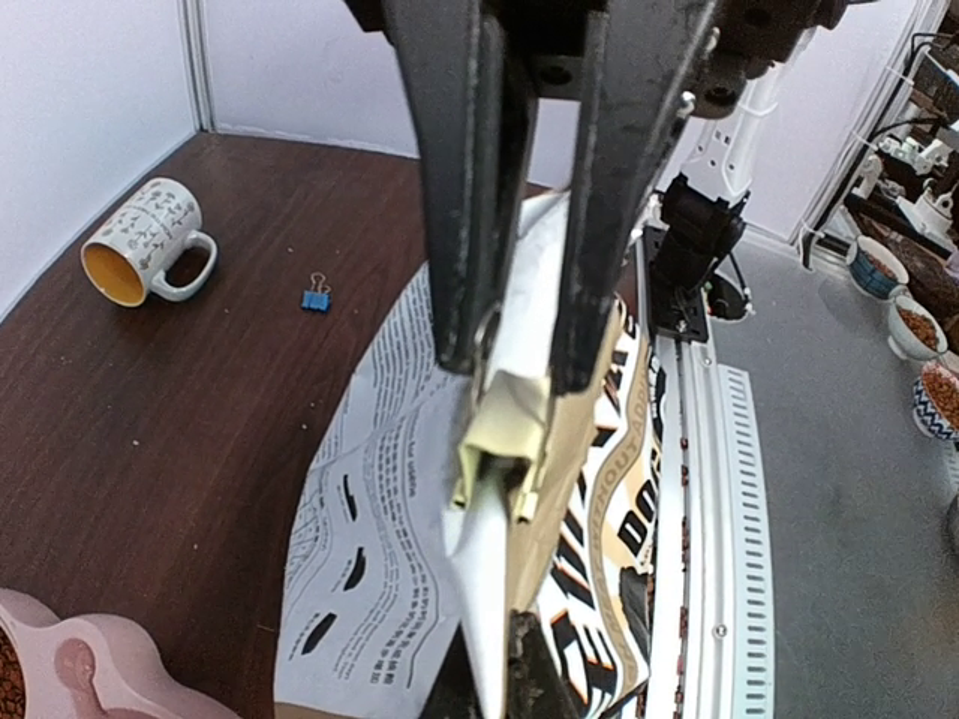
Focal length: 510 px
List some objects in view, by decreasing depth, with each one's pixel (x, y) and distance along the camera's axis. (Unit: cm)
patterned bowl: [863, 273]; 63.5 cm
white bowl: [902, 343]; 55.3 cm
blue binder clip: [318, 297]; 46.3 cm
white mug: [129, 256]; 37.5 cm

